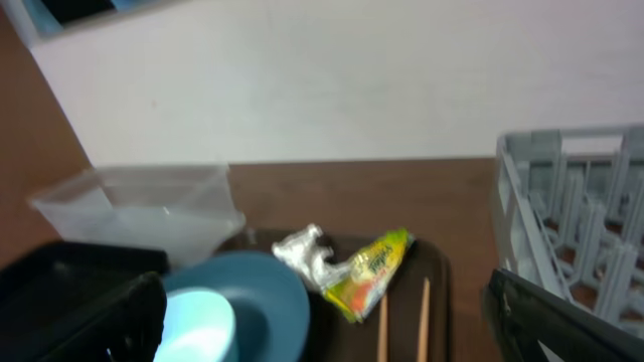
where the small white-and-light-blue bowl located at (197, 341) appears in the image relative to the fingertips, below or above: below
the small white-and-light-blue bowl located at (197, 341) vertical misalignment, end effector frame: 21 cm down
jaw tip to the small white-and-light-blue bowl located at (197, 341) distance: 29 cm
